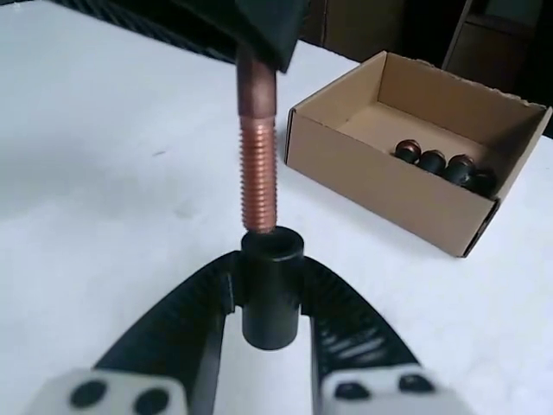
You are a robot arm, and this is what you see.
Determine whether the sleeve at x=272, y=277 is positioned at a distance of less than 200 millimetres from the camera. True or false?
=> true
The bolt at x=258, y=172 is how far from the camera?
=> I'd say 10.8 centimetres.
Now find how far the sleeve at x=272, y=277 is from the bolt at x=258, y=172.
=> roughly 3.5 centimetres
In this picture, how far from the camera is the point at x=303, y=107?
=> 29.9 centimetres, roughly.
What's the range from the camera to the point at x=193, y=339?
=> The point at x=193, y=339 sits about 9.2 centimetres away.
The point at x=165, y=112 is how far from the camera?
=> It's roughly 37.1 centimetres from the lens.
